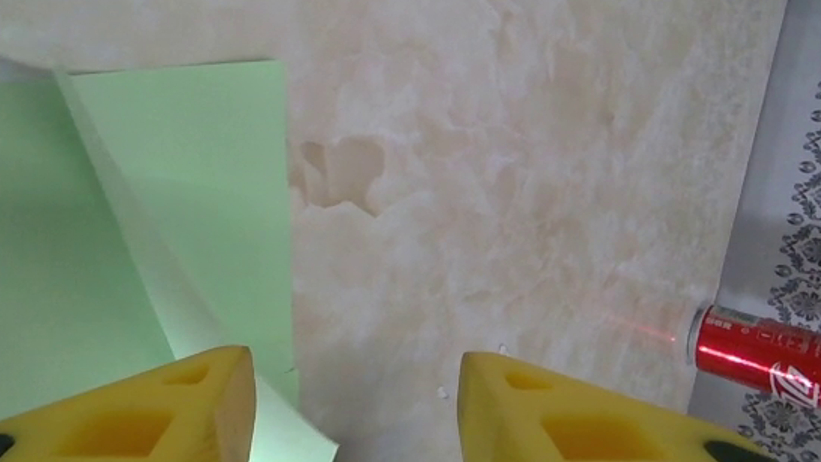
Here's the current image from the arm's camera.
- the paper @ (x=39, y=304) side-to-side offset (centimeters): 7.6 left
